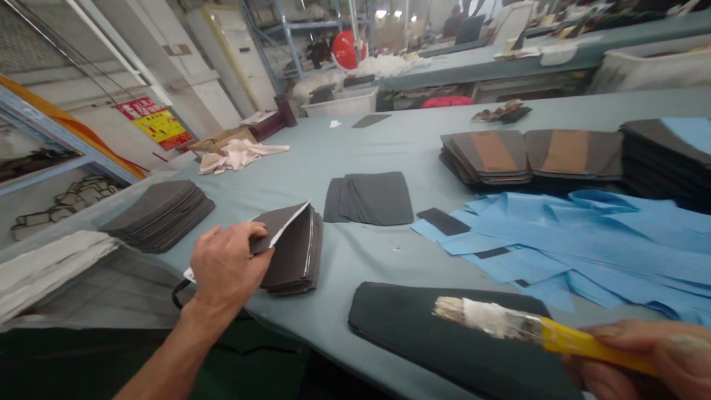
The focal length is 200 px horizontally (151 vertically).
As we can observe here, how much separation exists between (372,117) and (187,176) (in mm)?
963

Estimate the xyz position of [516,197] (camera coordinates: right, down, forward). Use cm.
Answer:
(28.6, -0.2, 40.7)

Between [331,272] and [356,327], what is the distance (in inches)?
4.29

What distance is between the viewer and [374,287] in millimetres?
298

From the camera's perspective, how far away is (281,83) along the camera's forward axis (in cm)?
362.0

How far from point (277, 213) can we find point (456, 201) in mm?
381

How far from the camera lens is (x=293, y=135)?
1.007 metres

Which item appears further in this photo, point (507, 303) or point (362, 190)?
point (362, 190)

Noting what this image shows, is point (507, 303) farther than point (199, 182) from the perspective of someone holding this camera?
No

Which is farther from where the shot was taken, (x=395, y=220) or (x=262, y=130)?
(x=262, y=130)

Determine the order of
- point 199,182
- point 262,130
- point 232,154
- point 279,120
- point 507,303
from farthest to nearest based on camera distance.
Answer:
1. point 279,120
2. point 262,130
3. point 232,154
4. point 199,182
5. point 507,303

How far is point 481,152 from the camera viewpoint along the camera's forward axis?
49.1 centimetres

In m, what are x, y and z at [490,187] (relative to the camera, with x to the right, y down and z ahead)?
(0.255, -0.029, 0.428)

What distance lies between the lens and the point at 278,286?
28.6 centimetres

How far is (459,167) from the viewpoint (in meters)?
0.498

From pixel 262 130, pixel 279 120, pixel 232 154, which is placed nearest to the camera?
pixel 232 154

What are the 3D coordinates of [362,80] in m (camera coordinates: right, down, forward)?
(0.047, -1.635, 2.184)

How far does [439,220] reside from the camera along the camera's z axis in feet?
1.373

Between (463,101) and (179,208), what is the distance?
2233 mm

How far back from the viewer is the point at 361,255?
36.0 cm

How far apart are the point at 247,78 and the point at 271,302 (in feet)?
11.826

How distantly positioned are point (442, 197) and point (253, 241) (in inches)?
16.09

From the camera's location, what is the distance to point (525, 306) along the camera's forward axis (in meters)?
0.267
